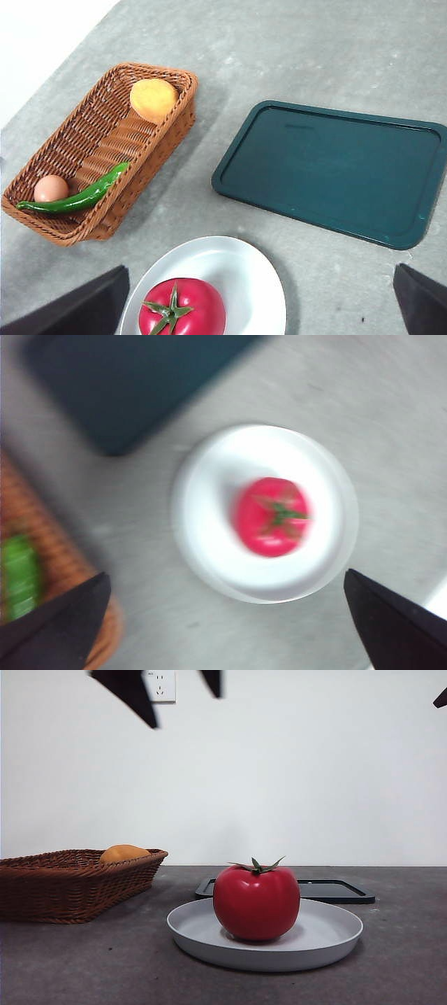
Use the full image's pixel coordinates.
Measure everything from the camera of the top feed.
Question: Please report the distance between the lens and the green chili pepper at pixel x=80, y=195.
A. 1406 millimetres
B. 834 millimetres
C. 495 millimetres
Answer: C. 495 millimetres

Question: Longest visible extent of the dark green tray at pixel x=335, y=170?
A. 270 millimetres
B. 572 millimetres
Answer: A. 270 millimetres

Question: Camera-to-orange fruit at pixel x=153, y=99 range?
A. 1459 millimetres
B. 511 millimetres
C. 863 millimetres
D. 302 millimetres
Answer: B. 511 millimetres

